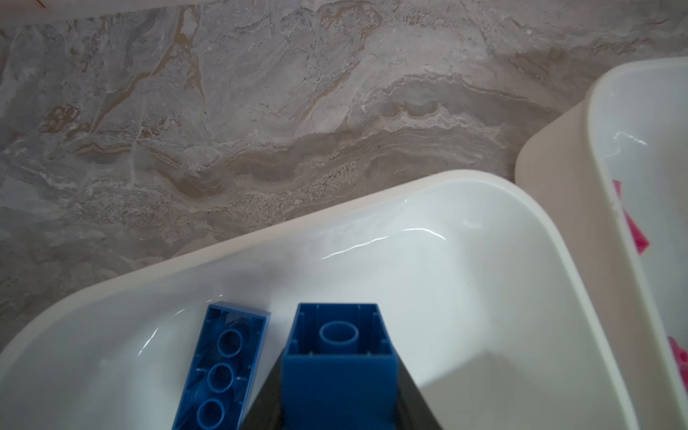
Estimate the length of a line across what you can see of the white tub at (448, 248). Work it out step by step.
Physical span ≈ 21.7 cm
Opposite edges: (62, 300), (589, 300)
Apparent span = 589 − 62 = 527 px
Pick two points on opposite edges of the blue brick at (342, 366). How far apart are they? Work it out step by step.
Physical span ≈ 3.2 cm
Opposite edges: (282, 366), (398, 366)
Apparent span = 398 − 282 = 116 px
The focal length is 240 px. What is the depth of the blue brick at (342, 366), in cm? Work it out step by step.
Distance from the camera = focal length × physical span / apparent span = 240 × 3.2 / 116 = 6.6 cm
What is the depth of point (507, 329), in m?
0.152
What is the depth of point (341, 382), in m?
0.065
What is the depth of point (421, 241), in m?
0.169
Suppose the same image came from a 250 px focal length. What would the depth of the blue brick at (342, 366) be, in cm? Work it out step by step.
Distance from the camera = focal length × physical span / apparent span = 250 × 3.2 / 116 = 6.9 cm
